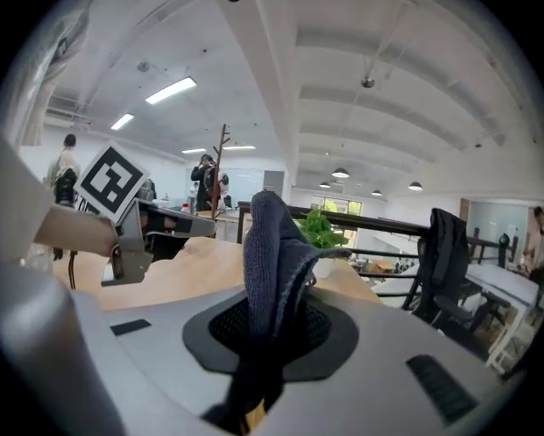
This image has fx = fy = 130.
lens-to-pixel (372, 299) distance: 13.4 inches
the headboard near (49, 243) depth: headboard not visible
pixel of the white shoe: not visible
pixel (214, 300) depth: 2.8 inches
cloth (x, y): (271, 249)
